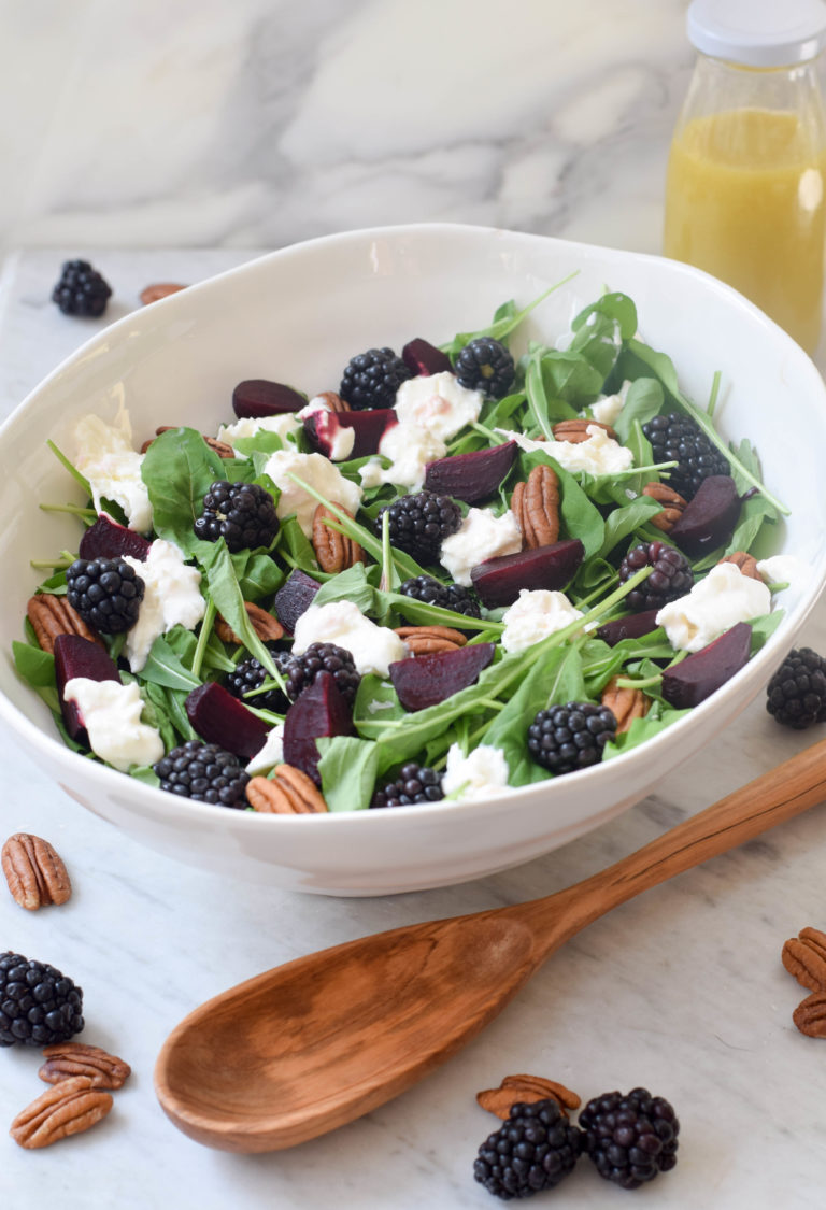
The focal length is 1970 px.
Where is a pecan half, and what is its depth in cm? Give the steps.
Location: (60, 1112)
Edges: (12, 1136), (108, 1093)
Size in the image = √((108 - 12)² + (1136 - 1093)²) = 105 px
True size ≈ 2.7 cm
Depth = focal length × true size / size in the image = 1970 × 2.7 / 105 = 50.7 cm
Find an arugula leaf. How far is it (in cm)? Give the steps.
Location: (179, 484)
Edges: (181, 428), (182, 550)
Size in the image = √((182 - 181)² + (550 - 428)²) = 122 px
True size ≈ 3.8 cm
Depth = focal length × true size / size in the image = 1970 × 3.8 / 122 = 61.4 cm
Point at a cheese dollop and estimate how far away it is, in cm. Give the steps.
Location: (162, 598)
Edges: (139, 670), (177, 547)
Size in the image = √((177 - 139)² + (670 - 547)²) = 129 px
True size ≈ 3.8 cm
Depth = focal length × true size / size in the image = 1970 × 3.8 / 129 = 58.0 cm
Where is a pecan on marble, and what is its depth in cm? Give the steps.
Location: (526, 1094)
Edges: (476, 1096), (574, 1093)
Size in the image = √((574 - 476)² + (1096 - 1093)²) = 98 px
True size ≈ 2.5 cm
Depth = focal length × true size / size in the image = 1970 × 2.5 / 98 = 50.3 cm
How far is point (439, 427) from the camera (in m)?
0.66
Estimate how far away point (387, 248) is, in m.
0.69
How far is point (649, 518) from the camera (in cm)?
60.4
